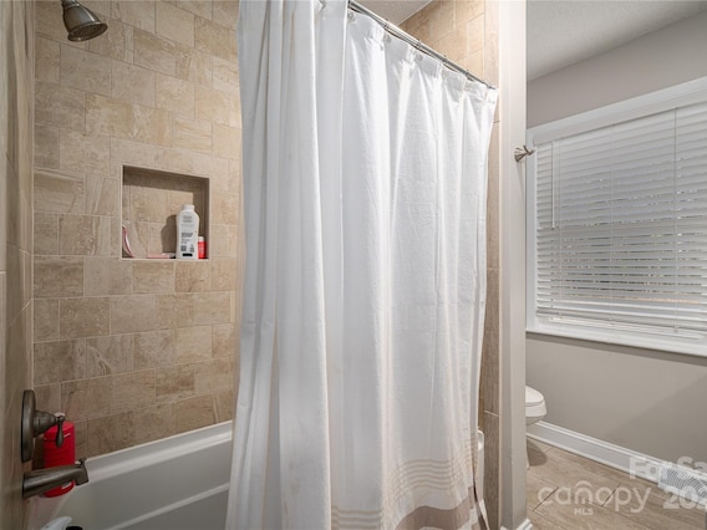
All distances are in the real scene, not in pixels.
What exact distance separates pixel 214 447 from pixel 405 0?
7.91 ft

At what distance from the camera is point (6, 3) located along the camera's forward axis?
1.66ft

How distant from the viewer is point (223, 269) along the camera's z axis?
1.73 meters

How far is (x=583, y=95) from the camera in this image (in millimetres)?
2370

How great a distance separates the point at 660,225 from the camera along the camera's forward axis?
2058mm

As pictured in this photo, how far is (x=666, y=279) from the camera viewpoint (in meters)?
2.05

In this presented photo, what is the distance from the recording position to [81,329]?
1.38 m

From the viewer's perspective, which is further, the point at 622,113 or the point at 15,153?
the point at 622,113

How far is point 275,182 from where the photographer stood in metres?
0.84

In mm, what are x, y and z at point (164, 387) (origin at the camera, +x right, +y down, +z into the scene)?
(-852, 555, 1569)

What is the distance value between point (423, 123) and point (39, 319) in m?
1.57

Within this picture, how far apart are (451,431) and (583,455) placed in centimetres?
176

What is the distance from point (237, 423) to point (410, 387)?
0.55m

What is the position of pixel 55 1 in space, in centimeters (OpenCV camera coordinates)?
(-110, -97, 129)

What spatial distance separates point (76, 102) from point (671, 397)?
10.8 ft

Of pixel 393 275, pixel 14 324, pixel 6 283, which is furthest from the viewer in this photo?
pixel 393 275

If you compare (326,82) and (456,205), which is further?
(456,205)

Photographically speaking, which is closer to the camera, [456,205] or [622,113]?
[456,205]

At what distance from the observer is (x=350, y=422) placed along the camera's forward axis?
3.07 ft

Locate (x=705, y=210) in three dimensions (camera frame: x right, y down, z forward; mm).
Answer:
(1990, -306, 1902)

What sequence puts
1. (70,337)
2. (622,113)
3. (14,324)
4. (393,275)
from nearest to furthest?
(14,324)
(393,275)
(70,337)
(622,113)

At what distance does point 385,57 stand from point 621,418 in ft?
8.22

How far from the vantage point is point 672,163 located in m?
2.02
